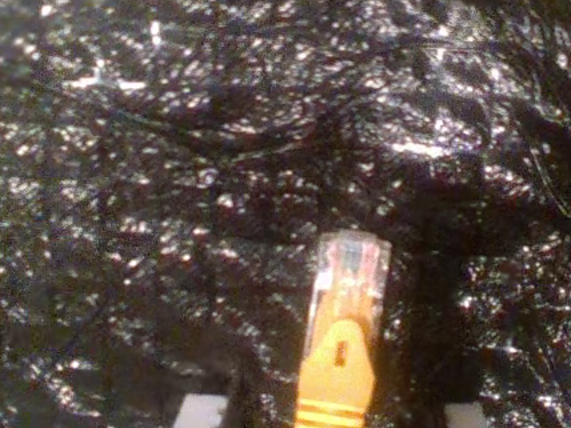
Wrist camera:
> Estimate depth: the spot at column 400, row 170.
about 13.6 cm
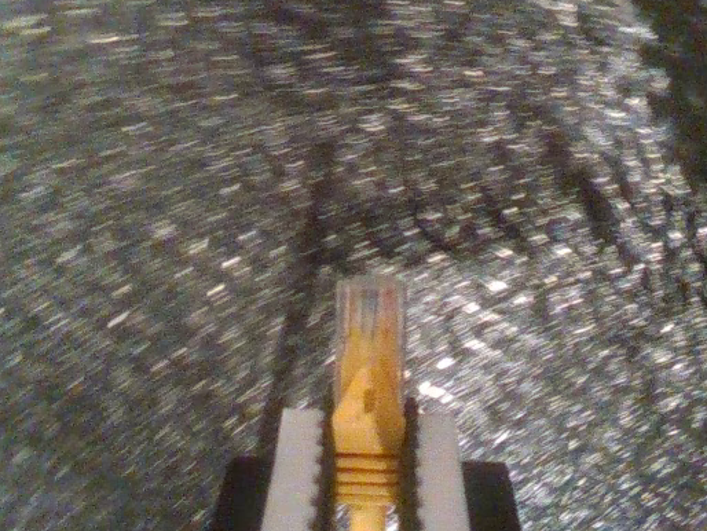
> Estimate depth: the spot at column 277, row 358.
about 23.0 cm
